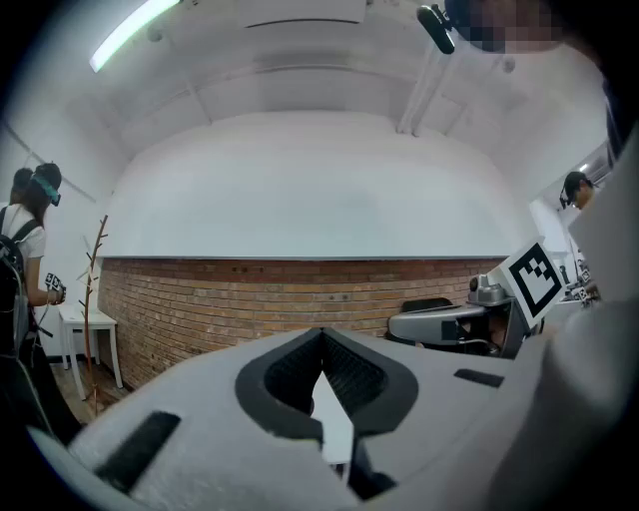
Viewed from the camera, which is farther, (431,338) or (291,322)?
(291,322)

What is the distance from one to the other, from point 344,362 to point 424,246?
1041 millimetres

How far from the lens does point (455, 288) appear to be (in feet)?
3.029

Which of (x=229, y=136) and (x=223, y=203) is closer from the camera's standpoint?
(x=223, y=203)

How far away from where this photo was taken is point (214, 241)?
0.845 m

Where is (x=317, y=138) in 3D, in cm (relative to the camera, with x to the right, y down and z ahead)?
(-1.4, -99.6, 110.8)

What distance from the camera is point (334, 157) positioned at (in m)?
1.038

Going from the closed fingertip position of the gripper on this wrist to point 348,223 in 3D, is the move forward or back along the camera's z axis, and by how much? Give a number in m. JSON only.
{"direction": "forward", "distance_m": 0.776}

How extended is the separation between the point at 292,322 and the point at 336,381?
86.5 cm

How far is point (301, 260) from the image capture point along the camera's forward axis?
0.972 meters

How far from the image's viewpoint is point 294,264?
96.4cm

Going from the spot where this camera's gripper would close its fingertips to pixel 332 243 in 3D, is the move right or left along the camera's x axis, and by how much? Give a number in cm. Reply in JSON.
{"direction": "right", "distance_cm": 7.3}

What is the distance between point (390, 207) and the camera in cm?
92.4

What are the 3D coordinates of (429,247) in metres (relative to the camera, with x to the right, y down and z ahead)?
(0.729, -0.046, 0.860)

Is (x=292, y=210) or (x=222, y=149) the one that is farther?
(x=222, y=149)

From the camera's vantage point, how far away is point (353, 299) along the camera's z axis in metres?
0.905

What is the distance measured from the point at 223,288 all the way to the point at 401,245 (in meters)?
1.193

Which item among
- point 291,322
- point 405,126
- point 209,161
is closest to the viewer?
point 291,322

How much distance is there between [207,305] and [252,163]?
111.3cm

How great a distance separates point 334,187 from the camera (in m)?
0.956

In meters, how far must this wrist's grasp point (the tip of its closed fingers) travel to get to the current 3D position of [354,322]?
0.867

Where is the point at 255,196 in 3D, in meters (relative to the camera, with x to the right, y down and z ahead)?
(-0.427, -0.391, 0.935)

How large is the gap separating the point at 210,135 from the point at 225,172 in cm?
81.9

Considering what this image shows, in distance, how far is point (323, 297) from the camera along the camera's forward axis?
0.907 meters

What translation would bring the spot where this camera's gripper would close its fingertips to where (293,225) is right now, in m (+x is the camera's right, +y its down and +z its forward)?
(-0.160, -0.226, 0.768)

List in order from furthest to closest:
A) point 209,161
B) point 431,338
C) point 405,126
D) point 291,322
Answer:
point 405,126, point 209,161, point 291,322, point 431,338

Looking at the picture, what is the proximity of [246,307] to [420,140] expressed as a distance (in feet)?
7.133
